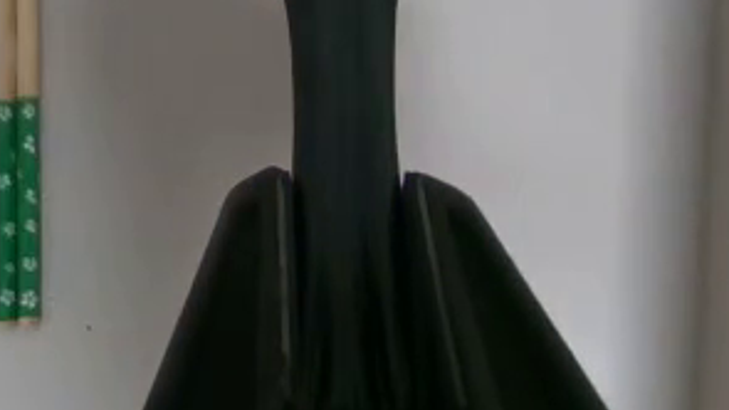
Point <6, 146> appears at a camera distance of 26 cm.
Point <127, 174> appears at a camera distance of 27 cm.
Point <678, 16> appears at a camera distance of 29 cm.
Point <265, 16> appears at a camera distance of 27 cm.
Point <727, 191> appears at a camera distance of 27 cm.
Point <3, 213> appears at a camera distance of 26 cm.
